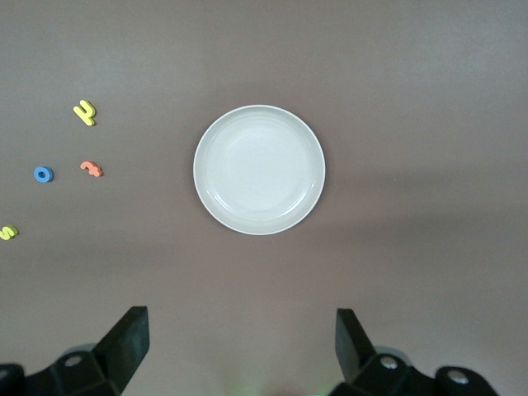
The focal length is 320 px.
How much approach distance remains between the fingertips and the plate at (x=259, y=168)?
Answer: around 0.345m
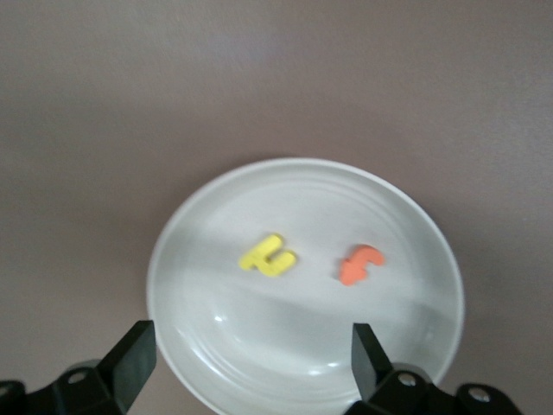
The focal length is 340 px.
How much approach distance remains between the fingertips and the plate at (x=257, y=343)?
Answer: around 0.074m
